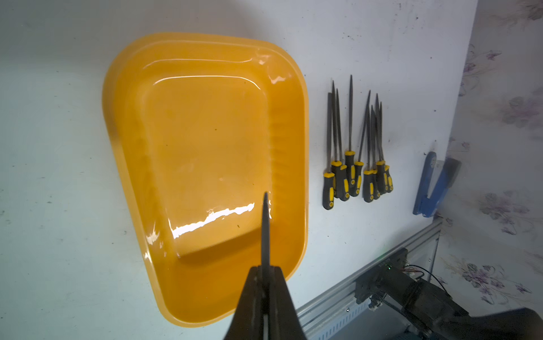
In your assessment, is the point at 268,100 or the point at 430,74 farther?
the point at 430,74

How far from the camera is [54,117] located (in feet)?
0.514

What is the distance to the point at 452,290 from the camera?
64.7cm

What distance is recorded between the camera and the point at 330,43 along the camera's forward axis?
10.63 inches

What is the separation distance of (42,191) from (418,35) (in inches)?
22.77

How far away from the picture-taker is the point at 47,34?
0.145 metres

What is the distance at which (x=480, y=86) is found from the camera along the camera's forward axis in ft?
1.682

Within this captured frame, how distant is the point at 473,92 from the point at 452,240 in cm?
42.9

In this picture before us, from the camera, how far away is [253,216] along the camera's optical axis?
0.880 ft

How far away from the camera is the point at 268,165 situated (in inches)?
10.23

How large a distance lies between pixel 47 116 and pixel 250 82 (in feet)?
0.596

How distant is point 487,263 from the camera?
56.0 centimetres

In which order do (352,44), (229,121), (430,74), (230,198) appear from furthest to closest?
(430,74)
(352,44)
(230,198)
(229,121)

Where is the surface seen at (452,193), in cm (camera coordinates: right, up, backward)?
(58.7, -7.5, -60.3)

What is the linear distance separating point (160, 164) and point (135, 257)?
10.3 centimetres

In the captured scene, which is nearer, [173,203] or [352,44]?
[173,203]

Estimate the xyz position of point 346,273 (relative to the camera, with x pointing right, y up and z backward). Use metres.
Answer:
(0.177, -0.222, -0.427)

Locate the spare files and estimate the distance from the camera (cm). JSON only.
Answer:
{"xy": [355, 164], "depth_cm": 34.4}
